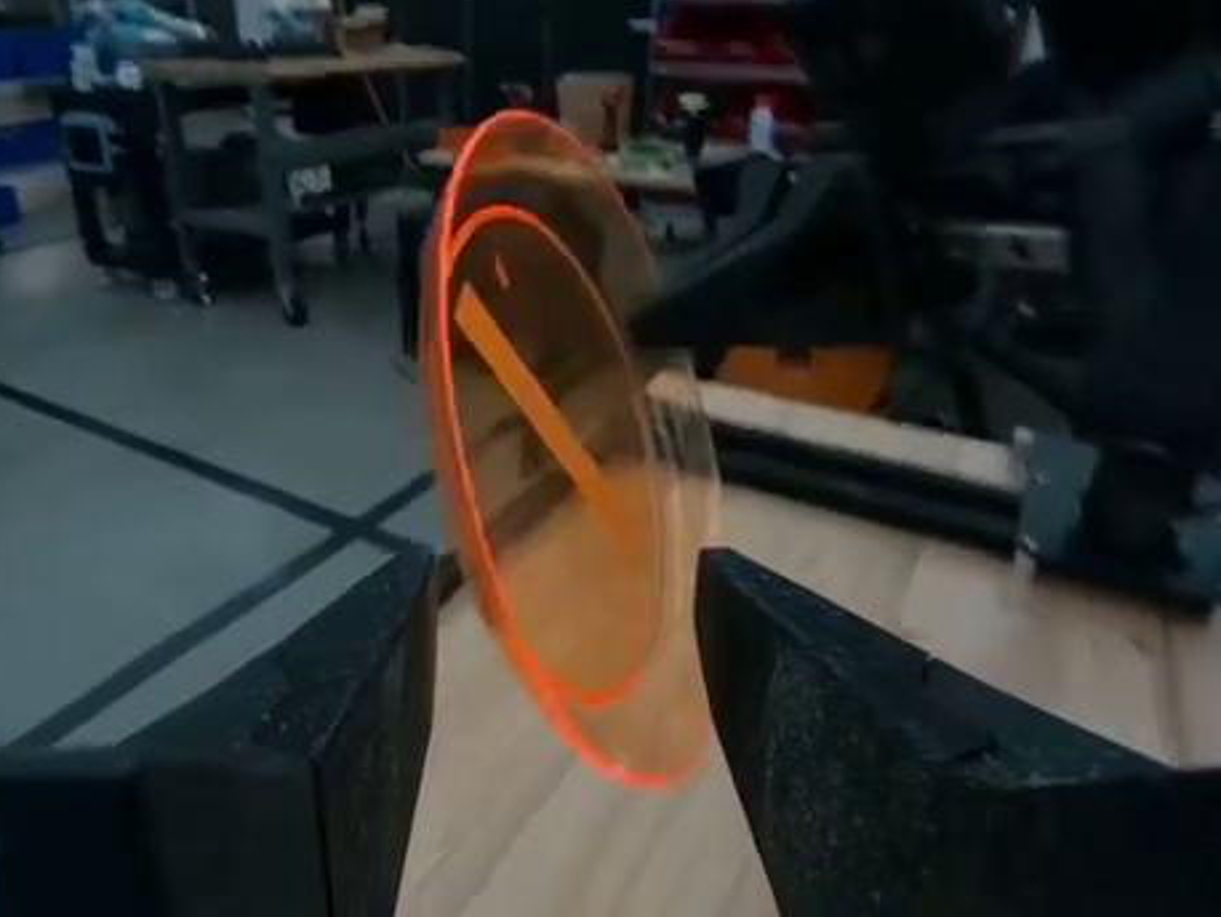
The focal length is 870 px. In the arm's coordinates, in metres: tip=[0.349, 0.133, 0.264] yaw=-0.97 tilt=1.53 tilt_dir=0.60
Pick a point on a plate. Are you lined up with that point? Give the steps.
Plate: at (561, 465)
Spot straight below the gripper: below the image
Gap right in the image ≈ 0.004 m
Gap up in the image ≈ 0.100 m
Image right, in the arm's axes = (cos(yaw), sin(yaw)) = (cos(-0.97), sin(-0.97)) = (0.565, -0.825)
Image up, in the arm's axes = (-sin(yaw), cos(yaw)) = (0.825, 0.565)
Move = gap right × image right + gap up × image up = 0.004 × (0.565, -0.825) + 0.100 × (0.825, 0.565) = (0.085, 0.053) m
Goal = tip + move = (0.349, 0.133) + (0.085, 0.053) = (0.434, 0.186) m
Distance to move = √(0.085² + 0.053²) = 0.100 m
Lined up (within 0.02 m)? 0.100 ≥ 0.02, so no
